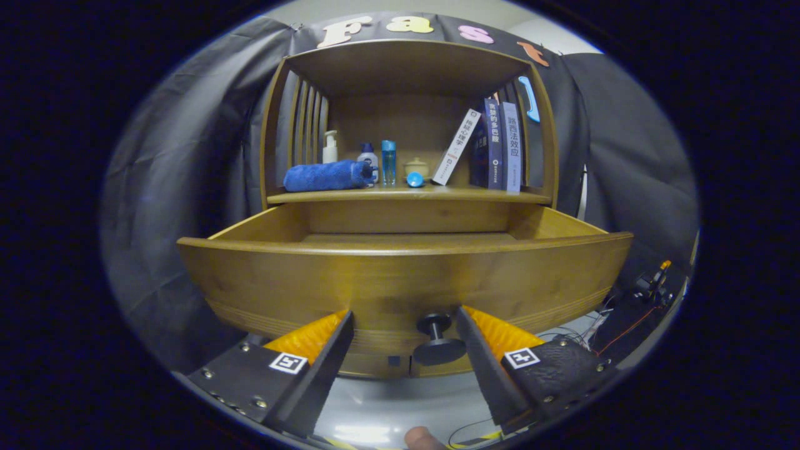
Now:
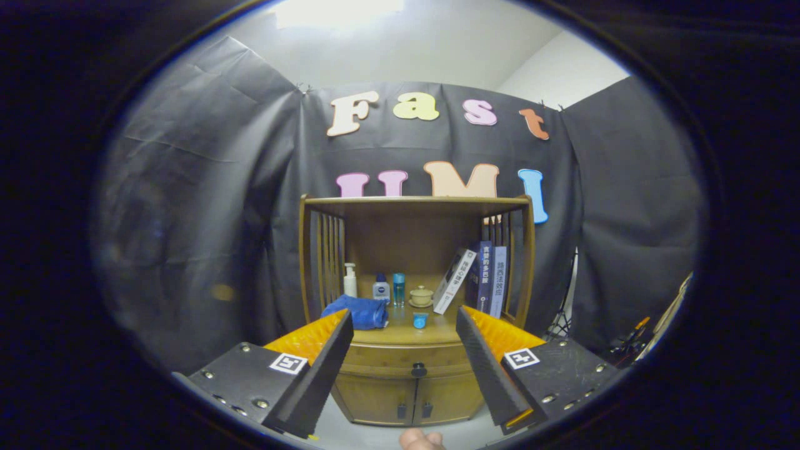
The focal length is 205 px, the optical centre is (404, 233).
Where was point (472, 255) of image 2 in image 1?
[477, 114]
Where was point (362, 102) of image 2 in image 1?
[355, 24]
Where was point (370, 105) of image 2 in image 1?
[362, 25]
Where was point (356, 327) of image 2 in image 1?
[326, 187]
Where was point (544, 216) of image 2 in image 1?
hidden
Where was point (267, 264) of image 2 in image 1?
[241, 164]
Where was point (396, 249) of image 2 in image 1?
[386, 126]
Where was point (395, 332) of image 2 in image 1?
[381, 190]
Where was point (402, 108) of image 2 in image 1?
[396, 25]
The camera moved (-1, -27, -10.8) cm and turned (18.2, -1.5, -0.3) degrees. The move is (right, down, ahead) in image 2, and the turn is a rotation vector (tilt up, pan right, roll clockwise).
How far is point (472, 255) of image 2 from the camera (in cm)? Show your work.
Same point in image 1: (477, 114)
Lens distortion: too large to triangulate
Depth ≈ 60.3 cm
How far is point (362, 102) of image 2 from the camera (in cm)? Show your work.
Same point in image 1: (355, 24)
Lens distortion: too large to triangulate
Depth ≈ 88.7 cm
